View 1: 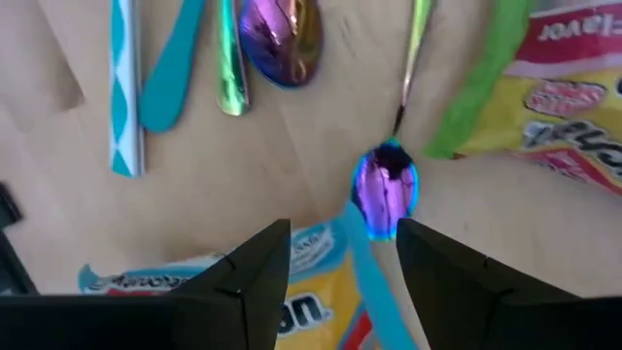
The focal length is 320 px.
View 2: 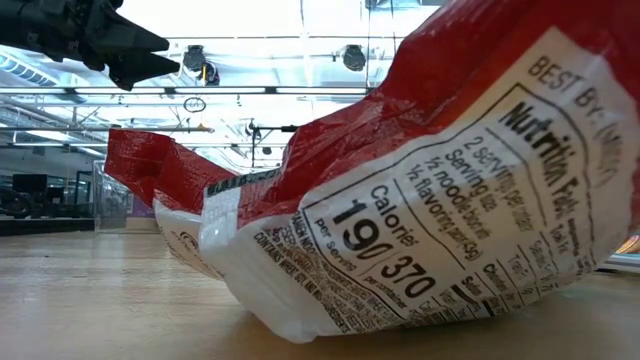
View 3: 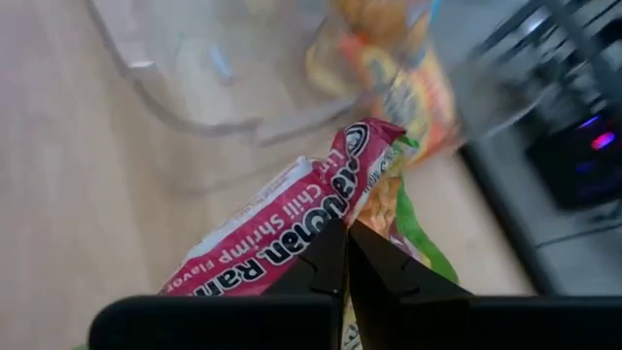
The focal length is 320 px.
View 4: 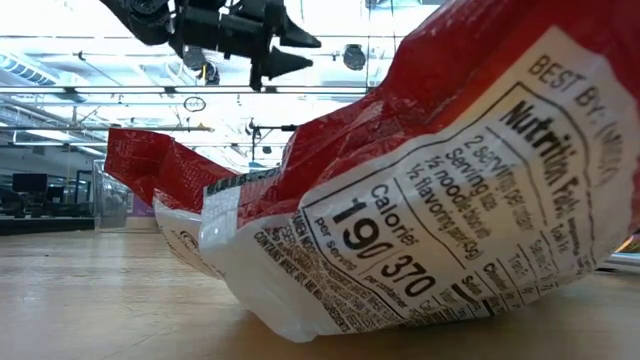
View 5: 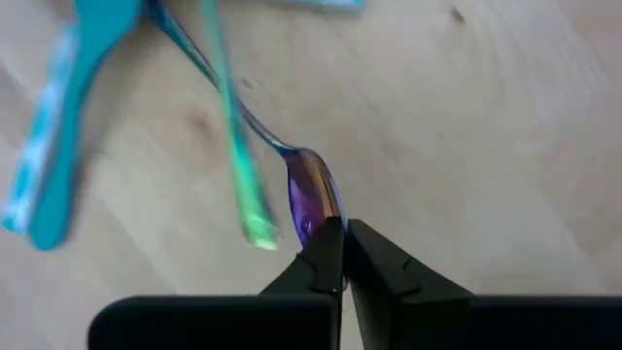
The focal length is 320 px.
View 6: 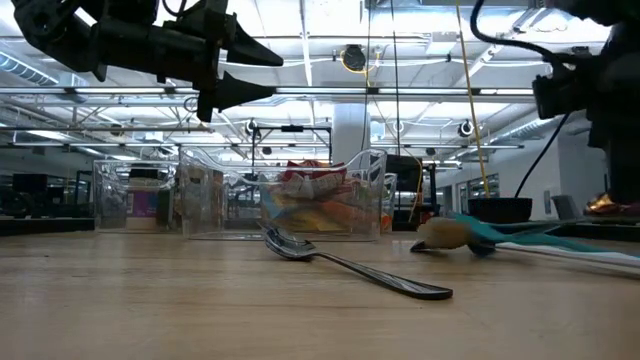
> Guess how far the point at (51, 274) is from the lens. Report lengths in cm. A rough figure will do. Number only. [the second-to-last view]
18
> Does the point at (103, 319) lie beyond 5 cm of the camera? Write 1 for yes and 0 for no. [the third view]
0
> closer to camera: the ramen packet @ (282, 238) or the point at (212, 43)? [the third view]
ramen packet @ (282, 238)
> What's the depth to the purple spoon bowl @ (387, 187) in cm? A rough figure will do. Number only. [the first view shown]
13
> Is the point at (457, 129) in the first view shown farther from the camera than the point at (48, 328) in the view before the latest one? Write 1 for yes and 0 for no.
0
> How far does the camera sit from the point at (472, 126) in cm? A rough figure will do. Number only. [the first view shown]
11
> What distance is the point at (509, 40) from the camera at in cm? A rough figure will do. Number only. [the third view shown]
237
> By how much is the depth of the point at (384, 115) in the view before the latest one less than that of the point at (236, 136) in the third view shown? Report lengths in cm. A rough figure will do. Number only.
12
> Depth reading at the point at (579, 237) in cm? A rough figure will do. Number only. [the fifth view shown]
14
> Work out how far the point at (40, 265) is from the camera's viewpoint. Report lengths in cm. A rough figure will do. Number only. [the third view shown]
18
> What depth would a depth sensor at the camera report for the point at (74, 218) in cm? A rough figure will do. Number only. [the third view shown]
19
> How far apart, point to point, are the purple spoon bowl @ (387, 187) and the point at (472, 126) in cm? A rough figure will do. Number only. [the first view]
4
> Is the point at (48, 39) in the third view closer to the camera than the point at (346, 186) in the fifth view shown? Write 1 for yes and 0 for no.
0
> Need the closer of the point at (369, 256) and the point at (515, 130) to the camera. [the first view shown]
point at (515, 130)
